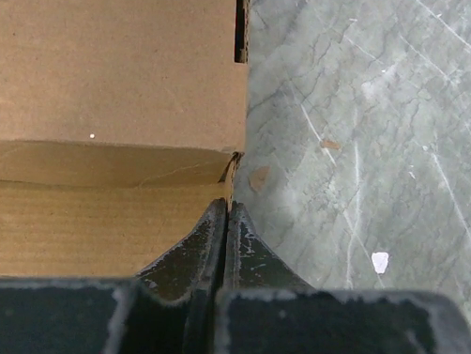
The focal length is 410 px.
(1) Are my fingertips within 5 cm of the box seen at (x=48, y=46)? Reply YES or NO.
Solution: NO.
